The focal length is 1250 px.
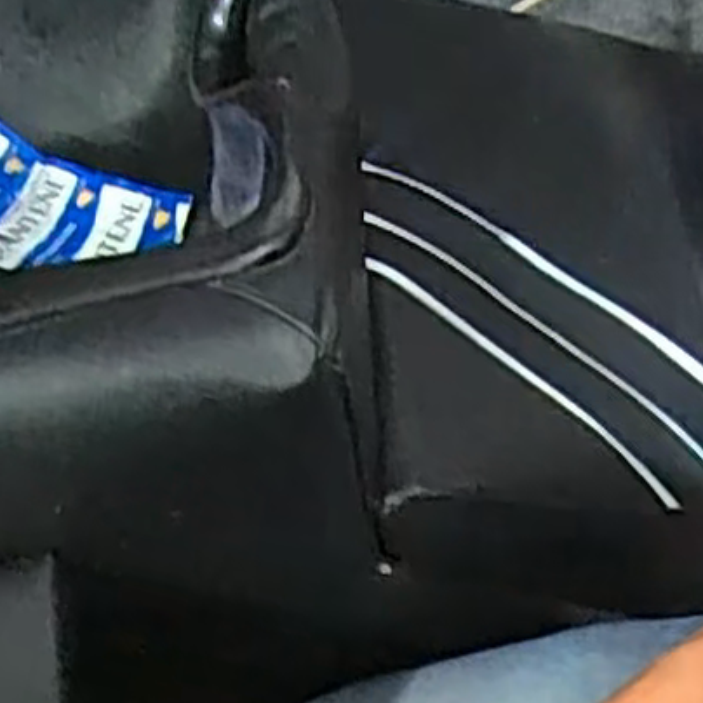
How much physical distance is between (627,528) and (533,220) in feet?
0.67

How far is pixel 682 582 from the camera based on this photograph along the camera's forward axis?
0.75 metres

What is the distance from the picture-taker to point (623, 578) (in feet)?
2.44

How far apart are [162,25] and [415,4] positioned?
20.6 centimetres

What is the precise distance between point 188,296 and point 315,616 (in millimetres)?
238

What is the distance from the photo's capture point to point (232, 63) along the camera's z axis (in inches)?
27.15

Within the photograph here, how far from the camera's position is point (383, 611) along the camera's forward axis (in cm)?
72.1

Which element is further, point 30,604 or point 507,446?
point 507,446

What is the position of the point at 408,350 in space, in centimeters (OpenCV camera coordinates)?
(3.3, -0.1, 71.7)

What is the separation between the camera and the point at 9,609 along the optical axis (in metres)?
0.59

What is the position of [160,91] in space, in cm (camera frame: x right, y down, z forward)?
(-12.9, -17.7, 85.6)

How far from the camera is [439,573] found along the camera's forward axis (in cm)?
70.8

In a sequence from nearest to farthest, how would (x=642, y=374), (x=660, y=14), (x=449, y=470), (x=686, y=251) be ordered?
(x=449, y=470) → (x=642, y=374) → (x=686, y=251) → (x=660, y=14)

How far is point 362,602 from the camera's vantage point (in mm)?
713

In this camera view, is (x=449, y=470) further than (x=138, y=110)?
No

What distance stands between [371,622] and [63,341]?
0.28 meters

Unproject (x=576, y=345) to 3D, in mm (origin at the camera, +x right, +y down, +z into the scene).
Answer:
(136, -4, 753)

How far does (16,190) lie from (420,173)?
277mm

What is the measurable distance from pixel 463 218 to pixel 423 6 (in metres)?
0.24

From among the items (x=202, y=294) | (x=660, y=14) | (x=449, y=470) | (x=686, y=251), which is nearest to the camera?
(x=202, y=294)

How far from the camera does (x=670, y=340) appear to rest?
77.6 centimetres

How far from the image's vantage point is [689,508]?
0.73 meters

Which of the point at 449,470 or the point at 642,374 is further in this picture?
the point at 642,374
